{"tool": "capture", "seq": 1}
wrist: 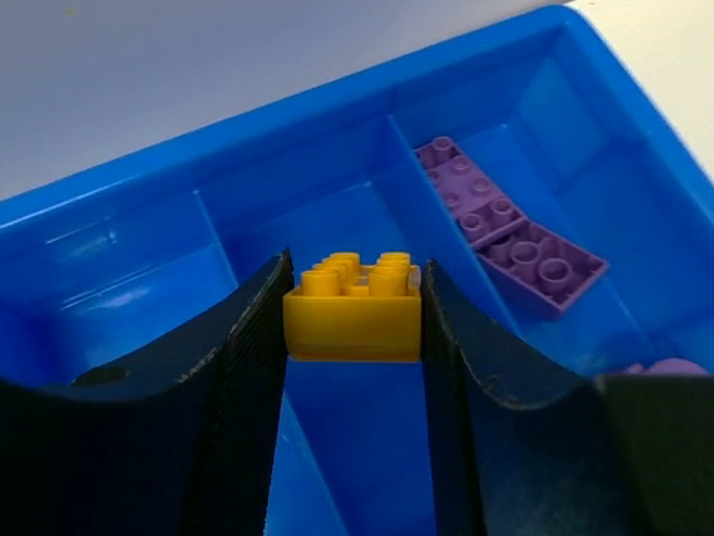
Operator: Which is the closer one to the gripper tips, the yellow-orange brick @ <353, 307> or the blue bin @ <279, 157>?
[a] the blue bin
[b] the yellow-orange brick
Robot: b
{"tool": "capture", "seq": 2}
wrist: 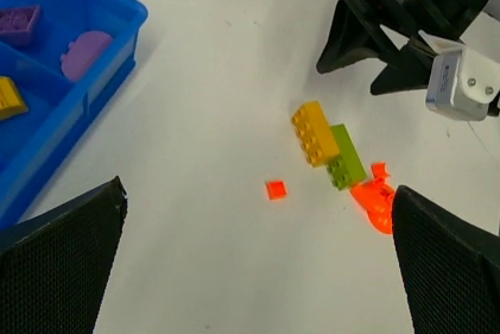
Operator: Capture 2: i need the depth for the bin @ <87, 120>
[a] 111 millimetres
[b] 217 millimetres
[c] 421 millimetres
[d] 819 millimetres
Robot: c
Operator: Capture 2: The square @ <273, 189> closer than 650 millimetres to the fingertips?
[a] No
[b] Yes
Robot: b
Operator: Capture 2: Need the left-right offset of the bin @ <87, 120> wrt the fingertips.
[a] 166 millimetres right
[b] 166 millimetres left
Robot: b
